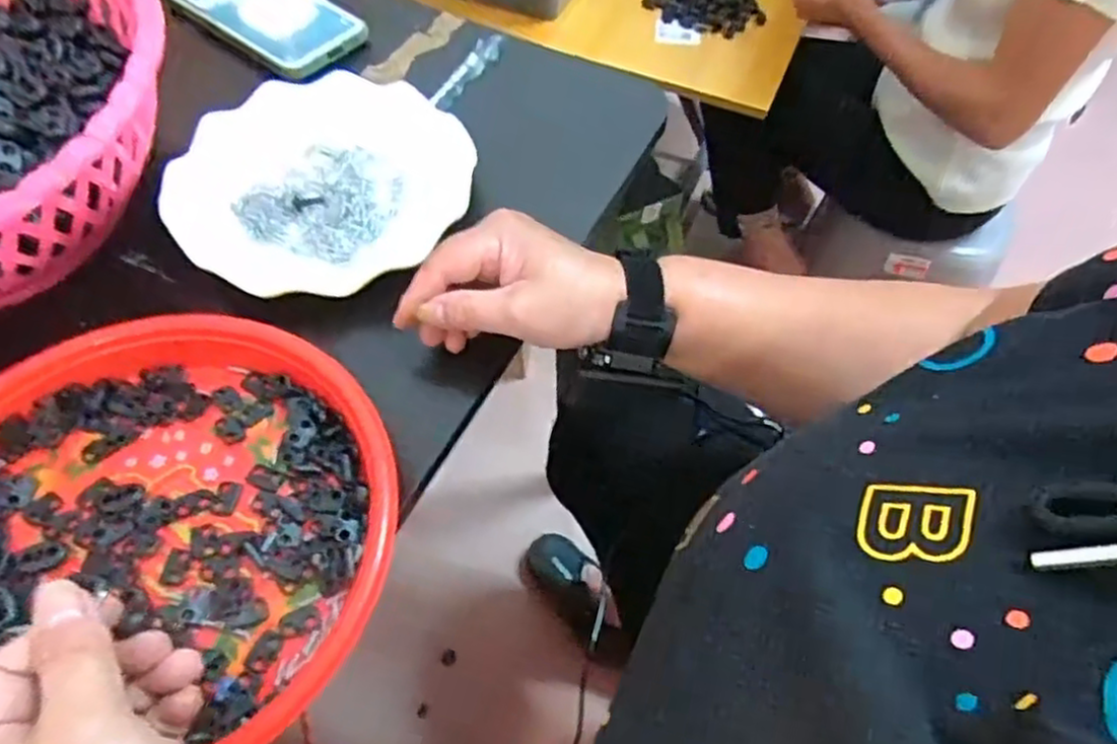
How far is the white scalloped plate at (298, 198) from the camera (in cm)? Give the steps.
Endpoints: (159, 187), (473, 187)
Actual size ≈ 20.5 cm
Size in pixels = 473 - 159 = 314 px
Focal length ≈ 730 px
Distance from the camera = focal length * actual size / size in pixels = 730 * 20.5 / 314 = 47.7 cm
